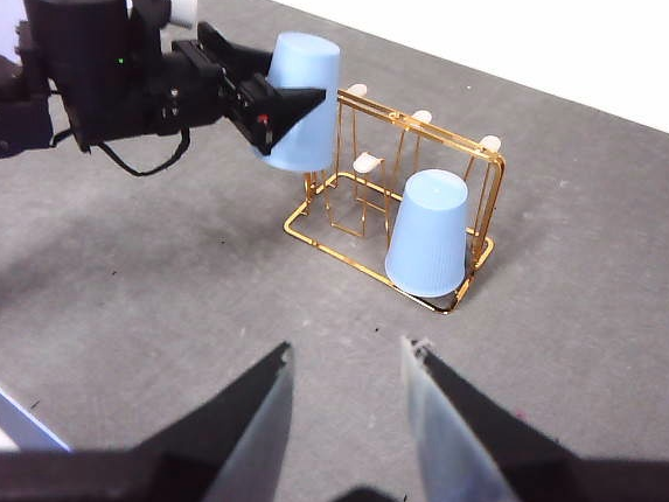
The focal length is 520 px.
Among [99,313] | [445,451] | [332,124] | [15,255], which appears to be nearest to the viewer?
[445,451]

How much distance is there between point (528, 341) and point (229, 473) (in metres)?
0.499

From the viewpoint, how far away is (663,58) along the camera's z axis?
2.251 ft

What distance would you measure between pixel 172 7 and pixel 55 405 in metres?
0.361

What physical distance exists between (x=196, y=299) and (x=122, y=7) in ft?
0.987

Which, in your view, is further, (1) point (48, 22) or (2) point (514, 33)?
(2) point (514, 33)

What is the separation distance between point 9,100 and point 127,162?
33.3 cm

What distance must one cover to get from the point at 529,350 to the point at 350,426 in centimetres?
19.5

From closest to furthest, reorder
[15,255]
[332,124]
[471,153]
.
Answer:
[471,153]
[332,124]
[15,255]

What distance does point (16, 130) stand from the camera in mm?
394

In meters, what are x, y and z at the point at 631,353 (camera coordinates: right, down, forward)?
(0.297, 0.102, 0.517)

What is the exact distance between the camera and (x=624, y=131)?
2.436ft

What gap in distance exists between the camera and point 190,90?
0.406m

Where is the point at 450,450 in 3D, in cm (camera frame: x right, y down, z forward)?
(2.1, 3.6, 9.5)

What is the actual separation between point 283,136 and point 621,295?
39.9cm

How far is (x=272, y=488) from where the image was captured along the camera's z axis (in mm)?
108

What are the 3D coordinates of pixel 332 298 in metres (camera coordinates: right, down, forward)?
(-0.002, 0.051, 0.567)

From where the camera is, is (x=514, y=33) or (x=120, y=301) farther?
(x=514, y=33)

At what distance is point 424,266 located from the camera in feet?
1.614

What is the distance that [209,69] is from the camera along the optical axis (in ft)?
1.336

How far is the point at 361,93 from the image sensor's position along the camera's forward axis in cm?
54.4

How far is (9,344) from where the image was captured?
0.533 metres

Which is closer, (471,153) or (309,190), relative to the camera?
(471,153)
